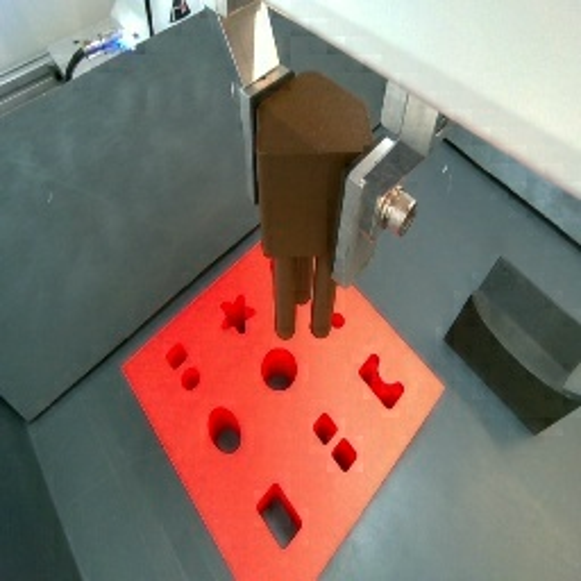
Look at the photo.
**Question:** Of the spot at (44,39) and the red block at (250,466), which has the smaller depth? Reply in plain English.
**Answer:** Going with the red block at (250,466).

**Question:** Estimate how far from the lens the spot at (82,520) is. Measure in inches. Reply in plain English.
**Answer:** Around 13 inches.

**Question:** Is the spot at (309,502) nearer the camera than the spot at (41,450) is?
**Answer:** Yep.

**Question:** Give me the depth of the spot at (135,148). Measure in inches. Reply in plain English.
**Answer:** Close to 16 inches.

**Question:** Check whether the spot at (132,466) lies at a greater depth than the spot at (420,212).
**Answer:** Nope.

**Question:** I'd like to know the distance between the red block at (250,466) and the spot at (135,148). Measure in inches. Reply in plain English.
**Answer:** I get 11 inches.

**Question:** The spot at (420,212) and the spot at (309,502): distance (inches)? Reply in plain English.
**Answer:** Best guess: 14 inches.

